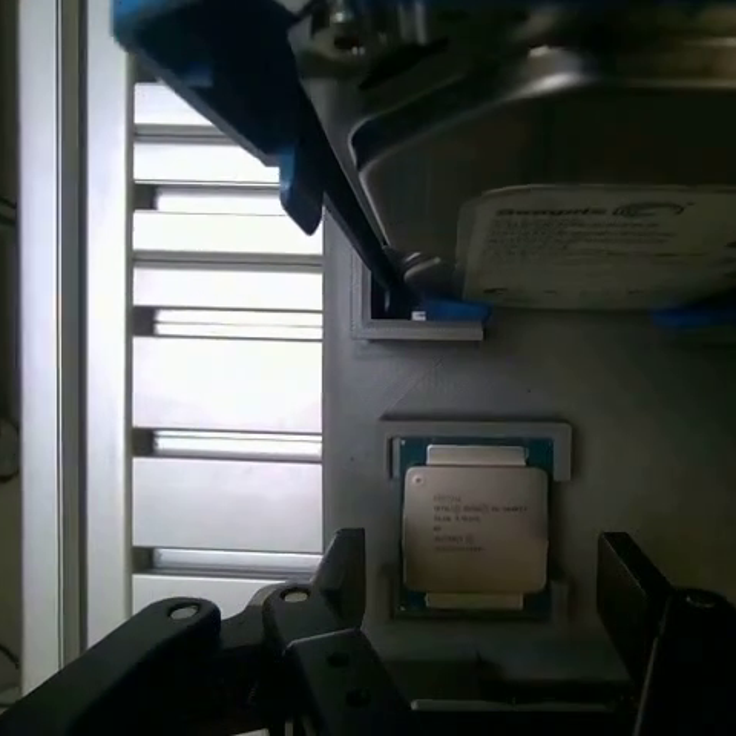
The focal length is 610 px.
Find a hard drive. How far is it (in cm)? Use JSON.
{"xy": [680, 230], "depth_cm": 8.0}
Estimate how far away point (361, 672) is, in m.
0.079
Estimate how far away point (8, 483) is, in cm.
103.4
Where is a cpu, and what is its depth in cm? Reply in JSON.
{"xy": [474, 529], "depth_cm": 17.4}
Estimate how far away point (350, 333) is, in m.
0.186
